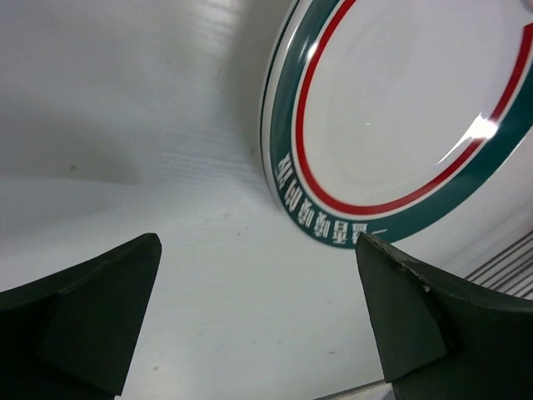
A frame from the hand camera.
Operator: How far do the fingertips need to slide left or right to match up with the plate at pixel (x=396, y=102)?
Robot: 75 mm to the right.
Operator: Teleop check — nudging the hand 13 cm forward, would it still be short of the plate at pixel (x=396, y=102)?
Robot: No.
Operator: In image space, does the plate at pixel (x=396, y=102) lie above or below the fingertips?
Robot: Above.
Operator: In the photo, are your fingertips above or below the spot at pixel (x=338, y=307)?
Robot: Above.
